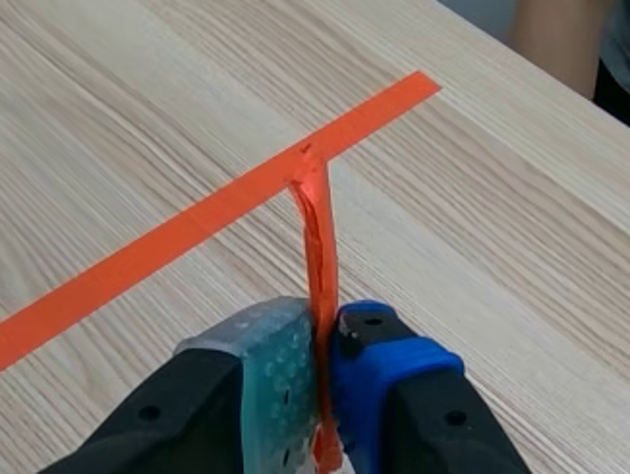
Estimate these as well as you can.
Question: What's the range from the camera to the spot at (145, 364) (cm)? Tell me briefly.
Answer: The camera is separated from the spot at (145, 364) by 32cm.

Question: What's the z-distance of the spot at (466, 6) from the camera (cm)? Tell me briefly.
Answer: The spot at (466, 6) sits 99cm from the camera.

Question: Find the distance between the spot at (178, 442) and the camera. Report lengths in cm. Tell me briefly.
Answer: The spot at (178, 442) sits 8cm from the camera.

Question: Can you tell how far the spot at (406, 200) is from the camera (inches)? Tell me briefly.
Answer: The depth of the spot at (406, 200) is 15in.

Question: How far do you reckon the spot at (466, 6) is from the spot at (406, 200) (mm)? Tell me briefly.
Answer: The vector from the spot at (466, 6) to the spot at (406, 200) has a length of 687mm.

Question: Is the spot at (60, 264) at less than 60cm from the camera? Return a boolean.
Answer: true

